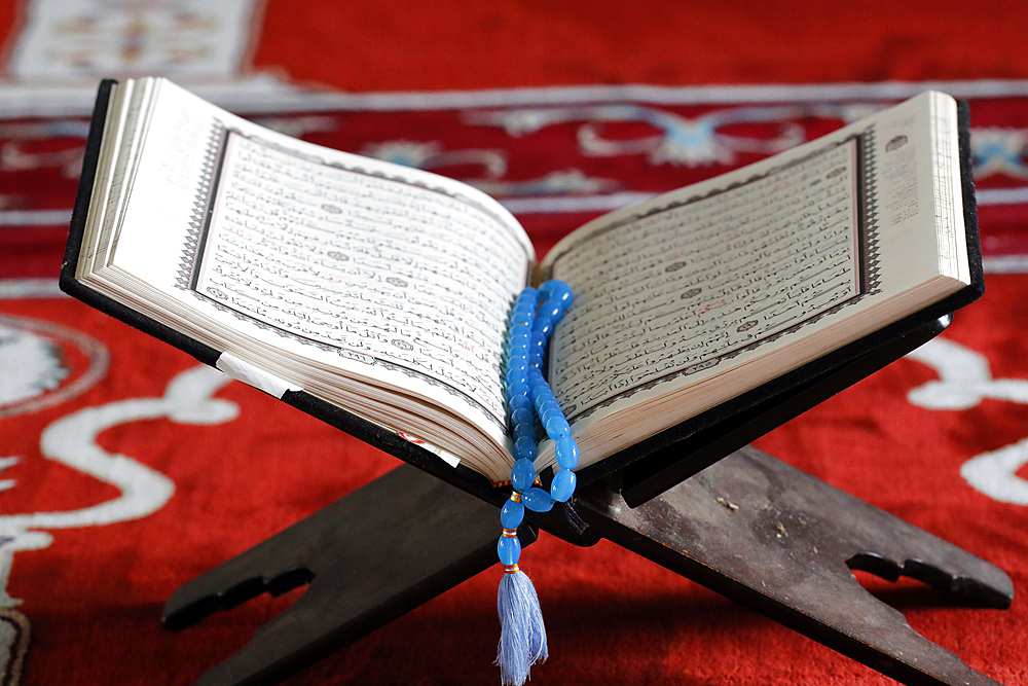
Prompt: Report the longest visible dimension of the open book at (456,269). Give it in inches.
Response: ~11.3 in

Prompt: What's the overall length of the black book cover at (646,457) in inches?
Response: ~10.8 in

Prompt: The prayer bead string at (525,420) — how wide is it in reality in inches?
Response: ~0.7 in

Prompt: Checking: how far is the book page at (325,269) from my camera right now in inches?
Response: ~19.6 in

Prompt: camera to the open book at (456,269) distance pls
Give it in inches.
Response: ~20.6 in

Prompt: what is distance of the prayer bead string at (525,420) to the camera
Give it in inches.
Response: ~18.8 in

